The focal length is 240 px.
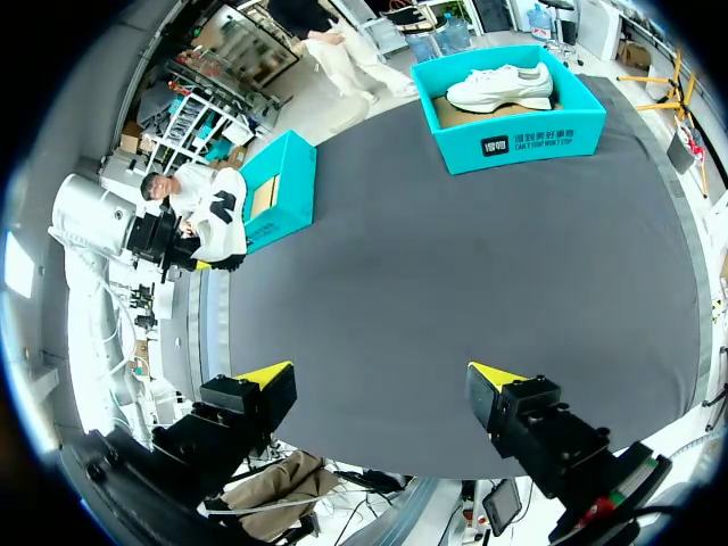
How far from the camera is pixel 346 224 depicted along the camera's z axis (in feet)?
1.94

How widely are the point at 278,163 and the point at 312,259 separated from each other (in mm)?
431

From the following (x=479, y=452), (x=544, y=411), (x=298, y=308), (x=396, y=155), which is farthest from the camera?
(x=298, y=308)

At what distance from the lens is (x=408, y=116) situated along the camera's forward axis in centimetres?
56.6

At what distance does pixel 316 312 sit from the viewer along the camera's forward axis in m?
0.59

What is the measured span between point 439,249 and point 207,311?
1.27 m

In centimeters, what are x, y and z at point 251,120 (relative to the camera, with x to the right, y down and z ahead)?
(-184.2, -226.8, 245.3)

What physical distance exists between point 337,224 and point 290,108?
3.21 m

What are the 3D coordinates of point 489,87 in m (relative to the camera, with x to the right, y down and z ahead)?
(0.251, -0.451, 0.379)

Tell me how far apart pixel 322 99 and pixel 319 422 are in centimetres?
310.9

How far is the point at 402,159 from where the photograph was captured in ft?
1.80

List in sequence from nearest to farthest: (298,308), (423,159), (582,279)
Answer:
(582,279)
(423,159)
(298,308)

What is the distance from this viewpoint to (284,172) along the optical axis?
22.37 inches

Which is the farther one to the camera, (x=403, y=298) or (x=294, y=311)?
(x=294, y=311)

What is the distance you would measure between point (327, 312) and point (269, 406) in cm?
49.4

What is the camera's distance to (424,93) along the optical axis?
0.41 m

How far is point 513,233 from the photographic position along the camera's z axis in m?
0.40

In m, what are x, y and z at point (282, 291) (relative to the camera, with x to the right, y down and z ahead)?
(-0.293, 0.035, 0.664)

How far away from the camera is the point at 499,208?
0.42 m

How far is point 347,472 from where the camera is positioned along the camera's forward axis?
0.81m

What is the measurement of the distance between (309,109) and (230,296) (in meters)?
2.60

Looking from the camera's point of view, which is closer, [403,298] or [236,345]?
[403,298]
